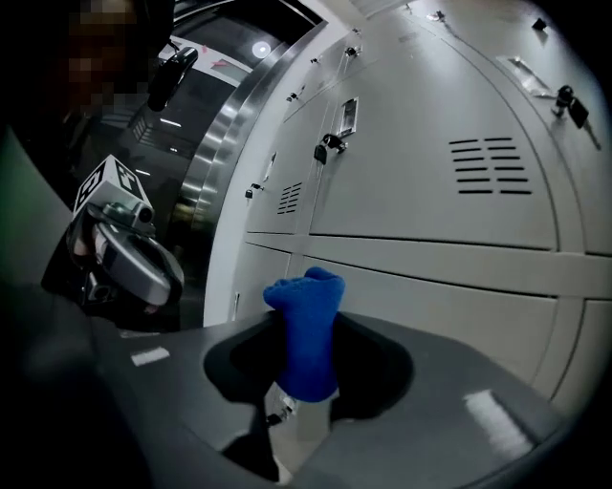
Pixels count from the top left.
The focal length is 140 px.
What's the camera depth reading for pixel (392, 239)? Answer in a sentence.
In this image, the depth of pixel (392, 239) is roughly 11.8 cm.

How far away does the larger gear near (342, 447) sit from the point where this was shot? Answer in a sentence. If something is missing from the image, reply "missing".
missing

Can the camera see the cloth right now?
yes

